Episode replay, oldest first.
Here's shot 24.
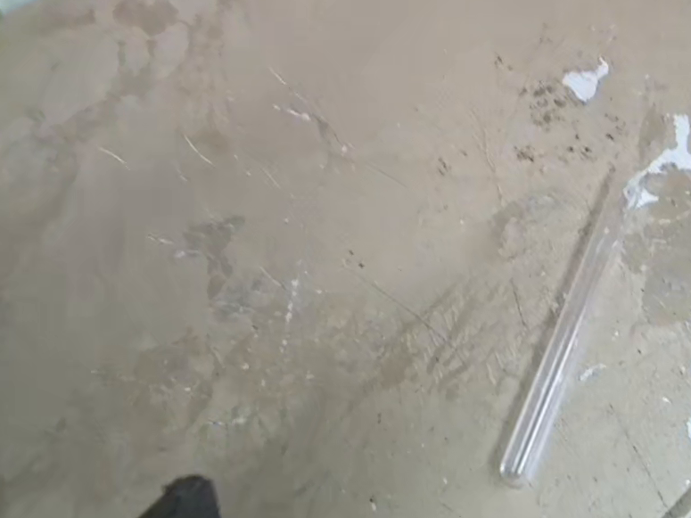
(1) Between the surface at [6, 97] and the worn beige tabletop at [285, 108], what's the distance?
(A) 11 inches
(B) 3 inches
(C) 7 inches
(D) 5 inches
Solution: C
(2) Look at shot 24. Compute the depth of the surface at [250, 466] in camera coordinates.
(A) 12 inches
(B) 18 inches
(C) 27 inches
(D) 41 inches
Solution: A
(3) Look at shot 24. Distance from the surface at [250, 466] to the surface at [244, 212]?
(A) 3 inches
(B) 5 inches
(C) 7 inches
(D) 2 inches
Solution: B
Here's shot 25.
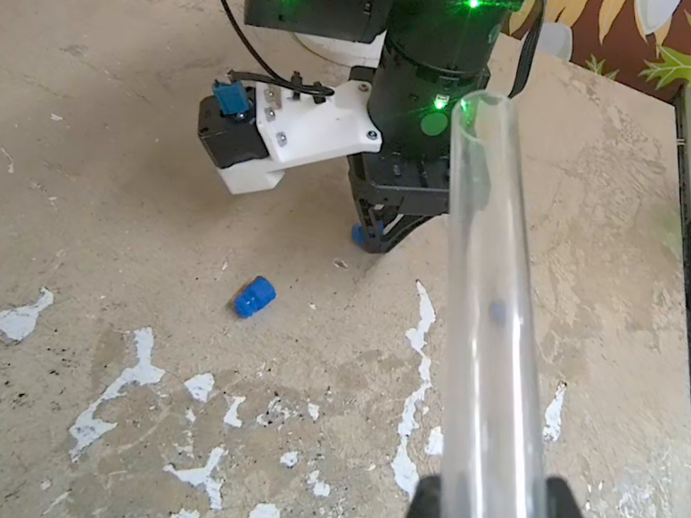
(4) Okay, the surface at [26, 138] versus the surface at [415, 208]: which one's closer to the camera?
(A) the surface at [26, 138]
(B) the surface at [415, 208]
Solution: B
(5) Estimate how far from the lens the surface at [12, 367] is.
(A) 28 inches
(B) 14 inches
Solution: B
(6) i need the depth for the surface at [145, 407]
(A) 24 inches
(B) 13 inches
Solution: B
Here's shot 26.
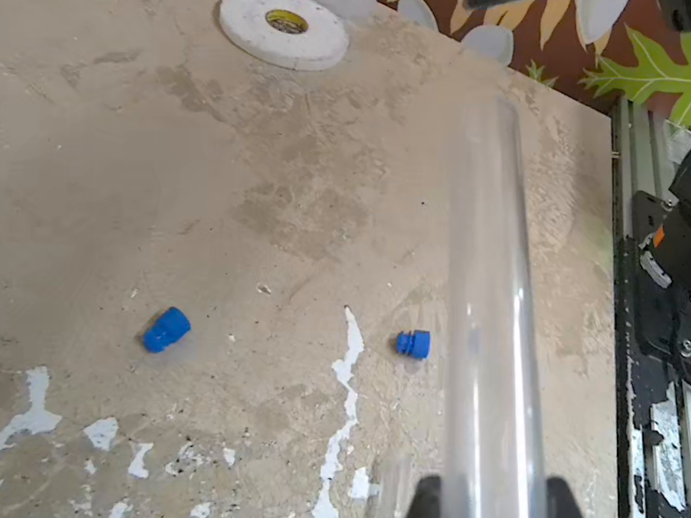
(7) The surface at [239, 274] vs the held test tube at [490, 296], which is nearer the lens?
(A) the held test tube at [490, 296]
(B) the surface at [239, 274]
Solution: A
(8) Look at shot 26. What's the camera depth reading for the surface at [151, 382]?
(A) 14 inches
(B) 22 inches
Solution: A
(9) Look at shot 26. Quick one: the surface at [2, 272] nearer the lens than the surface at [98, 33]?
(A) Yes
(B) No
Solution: A
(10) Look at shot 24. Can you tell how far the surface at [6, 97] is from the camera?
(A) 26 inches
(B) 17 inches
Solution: B
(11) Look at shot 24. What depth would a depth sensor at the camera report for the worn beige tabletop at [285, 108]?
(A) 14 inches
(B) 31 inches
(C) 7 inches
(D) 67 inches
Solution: A
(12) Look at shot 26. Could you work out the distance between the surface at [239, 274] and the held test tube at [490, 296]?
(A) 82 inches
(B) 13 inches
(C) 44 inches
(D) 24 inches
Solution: B
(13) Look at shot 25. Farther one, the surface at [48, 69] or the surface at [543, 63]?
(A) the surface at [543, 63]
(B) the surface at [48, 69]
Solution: A
